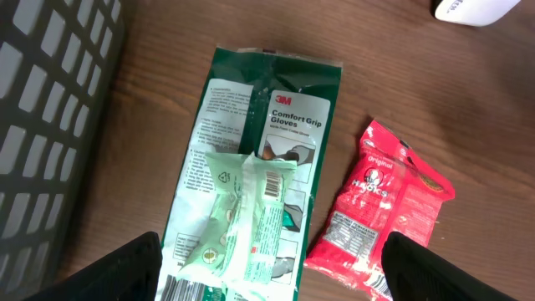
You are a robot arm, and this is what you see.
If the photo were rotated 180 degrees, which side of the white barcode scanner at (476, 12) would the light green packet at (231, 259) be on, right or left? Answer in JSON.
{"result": "right"}
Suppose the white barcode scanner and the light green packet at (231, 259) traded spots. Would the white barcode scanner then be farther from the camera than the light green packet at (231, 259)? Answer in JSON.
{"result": "no"}
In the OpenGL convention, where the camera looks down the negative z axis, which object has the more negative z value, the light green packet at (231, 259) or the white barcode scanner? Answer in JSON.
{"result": "the white barcode scanner"}
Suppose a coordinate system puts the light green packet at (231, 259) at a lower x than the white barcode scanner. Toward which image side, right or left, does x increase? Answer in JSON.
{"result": "right"}
